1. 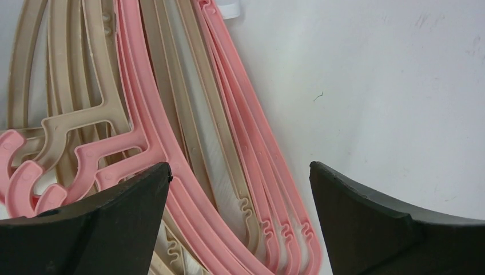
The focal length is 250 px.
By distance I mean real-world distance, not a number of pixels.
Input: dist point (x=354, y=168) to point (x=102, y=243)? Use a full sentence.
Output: The 3D distance between point (x=354, y=168) and point (x=102, y=243) comes to 30.5 cm.
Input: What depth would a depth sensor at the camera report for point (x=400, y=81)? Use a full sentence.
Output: In this image, the depth of point (x=400, y=81) is roughly 32.4 cm.
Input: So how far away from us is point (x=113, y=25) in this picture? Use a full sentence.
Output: The depth of point (x=113, y=25) is 24.3 cm.
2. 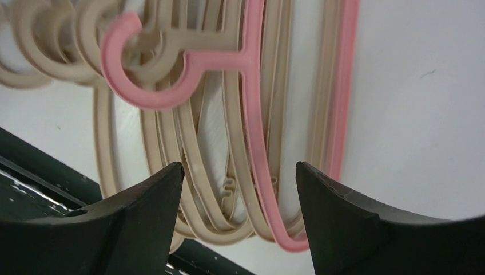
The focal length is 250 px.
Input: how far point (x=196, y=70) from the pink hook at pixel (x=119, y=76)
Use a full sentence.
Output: The pink hook at pixel (x=119, y=76) lies at a distance from point (x=196, y=70) of about 6.3 cm.
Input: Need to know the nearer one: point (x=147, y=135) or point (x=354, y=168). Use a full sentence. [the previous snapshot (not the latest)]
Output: Of point (x=147, y=135) and point (x=354, y=168), the lower depth value goes to point (x=147, y=135).
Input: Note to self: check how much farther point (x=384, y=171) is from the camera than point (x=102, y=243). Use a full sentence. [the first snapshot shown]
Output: From the viewpoint, point (x=384, y=171) is farther than point (x=102, y=243) by approximately 24.6 cm.
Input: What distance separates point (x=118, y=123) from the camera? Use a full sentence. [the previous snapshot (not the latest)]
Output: Point (x=118, y=123) appears at a camera distance of 24.1 cm.
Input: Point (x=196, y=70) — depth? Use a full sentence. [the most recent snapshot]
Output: Point (x=196, y=70) lies at roughly 21.6 cm from the camera.
